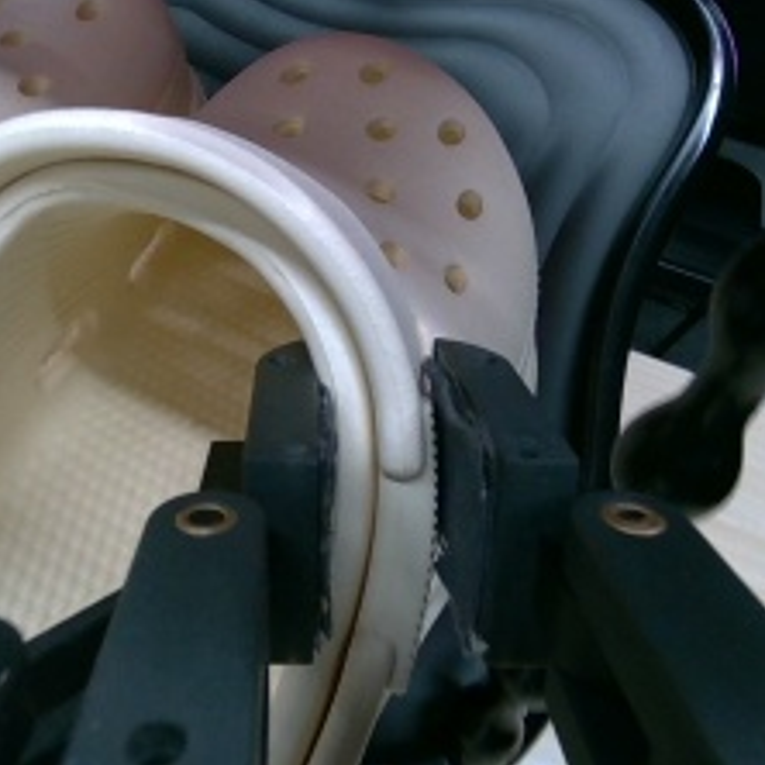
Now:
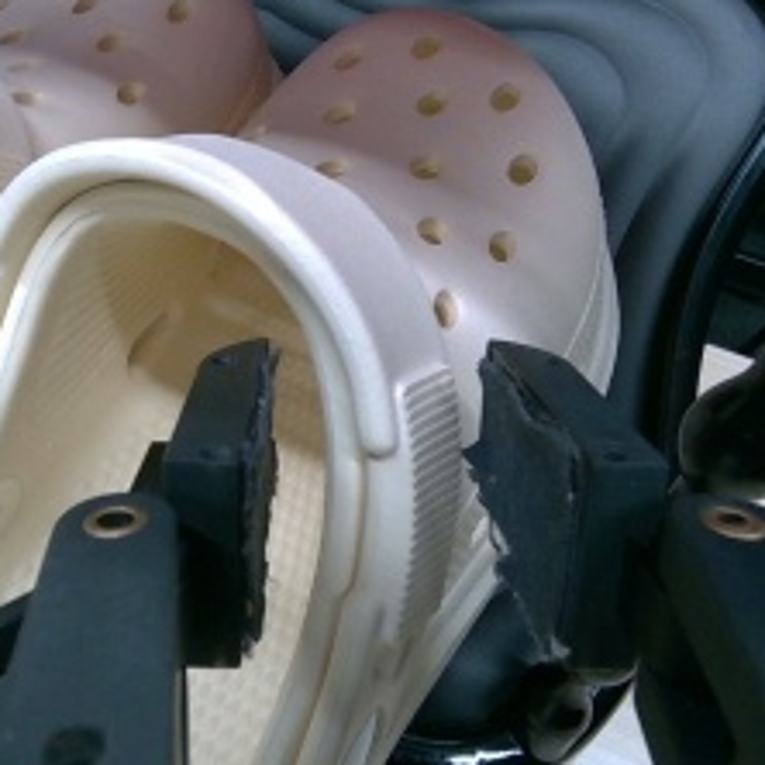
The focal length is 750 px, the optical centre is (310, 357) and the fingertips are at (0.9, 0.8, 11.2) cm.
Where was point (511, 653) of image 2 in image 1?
[444, 672]
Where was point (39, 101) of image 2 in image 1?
out of view
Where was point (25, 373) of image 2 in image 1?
out of view
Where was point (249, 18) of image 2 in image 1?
[164, 18]
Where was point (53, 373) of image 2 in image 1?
out of view
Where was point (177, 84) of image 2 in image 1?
[85, 79]
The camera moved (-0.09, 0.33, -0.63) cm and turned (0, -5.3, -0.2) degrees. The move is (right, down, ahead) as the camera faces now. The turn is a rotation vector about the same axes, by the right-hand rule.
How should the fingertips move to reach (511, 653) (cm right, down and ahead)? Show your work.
Same point in image 1: (444, 672)
Lens distortion: small
Corrected for the turn = (444, 672) rotated by (0, 5.3, 0.2) degrees = (516, 679)
Disparity in y = 679 − 653 = 26 px
Pixels from centre = 679 − 357 = 322 px
Depth = (focal length × move down − pixels from centre × move ahead) / disparity = (750 × 0.33 − 322 × (-0.63)) / 26 = (247.5 − (-202.86)) / 26 = 450.36 / 26 = 17.3 cm
Right of the camera = (x − centre x) × depth / focal length = (511 − 310) × 17.3 / 750 = 4.6 cm
Down from the camera = (y − centre y) × depth / focal length = (653 − 357) × 17.3 / 750 = 6.8 cm
Offset = (right, down, depth) − fingertips = (4.6, 6.8, 17.3) − (0.9, 0.8, 11.2) = (3.7, 6.0, 6.1) cm
Between the fingers? no
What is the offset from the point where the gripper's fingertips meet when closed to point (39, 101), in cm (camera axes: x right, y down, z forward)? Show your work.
Same point in image 1: out of view, so can't triangulate
Estimated depth ≈ 16.3 cm
Right of the camera = (x − centre x) × depth / focal length = (39 − 310) × 16.3 / 750 = -5.9 cm
Down from the camera = (y − centre y) × depth / focal length = (101 − 357) × 16.3 / 750 = -5.6 cm
Offset = (right, down, depth) − fingertips = (-5.9, -5.6, 16.3) − (0.9, 0.8, 11.2) = (-6.8, -6.4, 5.1) cm
Between the fingers? no
